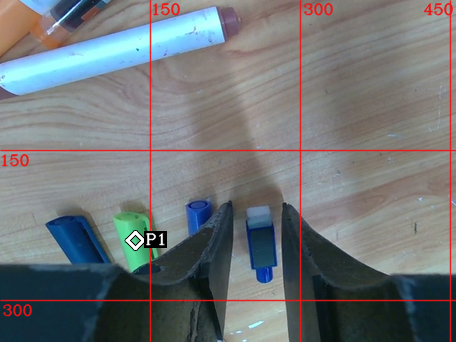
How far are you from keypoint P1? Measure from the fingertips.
approx 5.9 centimetres
